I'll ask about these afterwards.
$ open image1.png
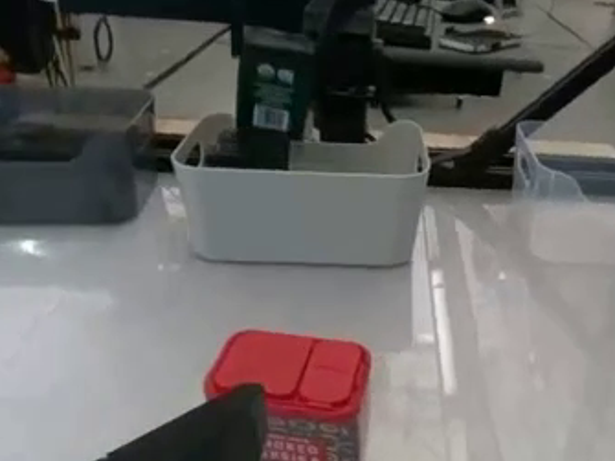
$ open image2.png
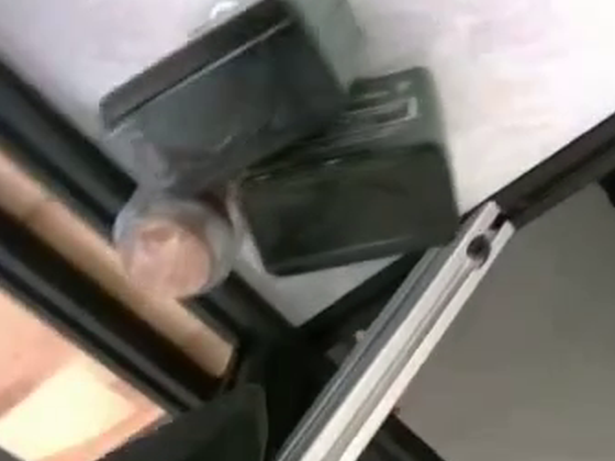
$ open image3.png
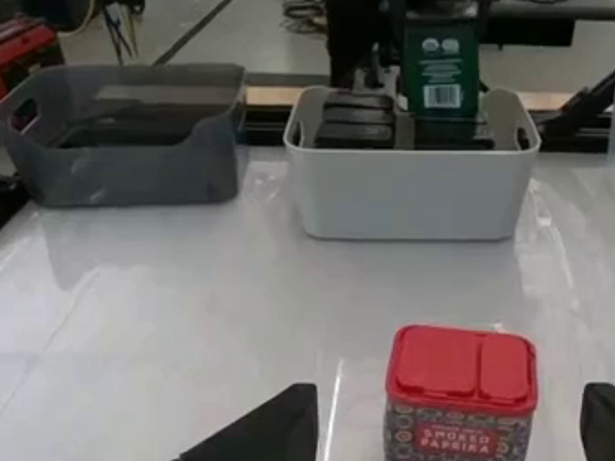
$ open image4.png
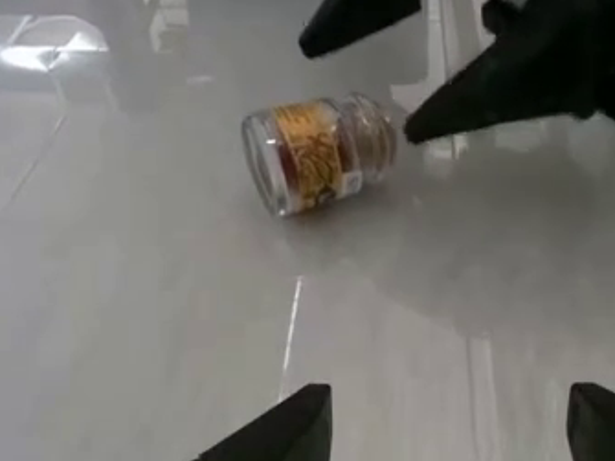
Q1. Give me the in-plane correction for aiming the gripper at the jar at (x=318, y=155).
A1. Correction is 4.1 centimetres left and 3.1 centimetres up.

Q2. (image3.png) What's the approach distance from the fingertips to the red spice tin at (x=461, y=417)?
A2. About 12.4 centimetres along the axis.

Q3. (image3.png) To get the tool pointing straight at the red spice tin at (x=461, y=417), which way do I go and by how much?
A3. Shift 1.6 centimetres right and 7.6 centimetres down.

